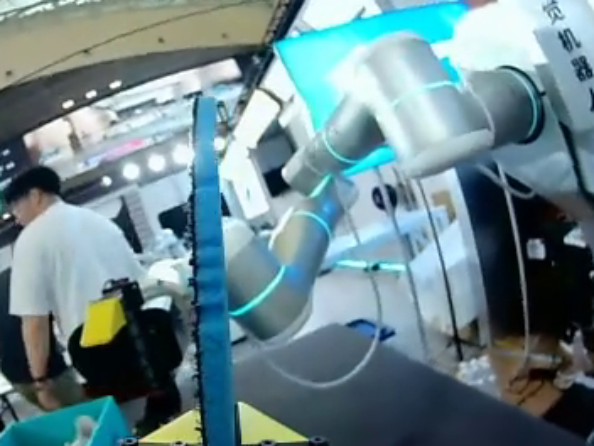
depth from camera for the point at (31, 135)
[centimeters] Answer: 524
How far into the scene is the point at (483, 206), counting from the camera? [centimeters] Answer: 181
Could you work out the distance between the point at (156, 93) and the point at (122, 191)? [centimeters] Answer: 200
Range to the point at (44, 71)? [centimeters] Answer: 415
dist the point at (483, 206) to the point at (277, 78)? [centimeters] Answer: 431
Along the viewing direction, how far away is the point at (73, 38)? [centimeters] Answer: 423
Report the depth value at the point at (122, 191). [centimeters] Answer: 593
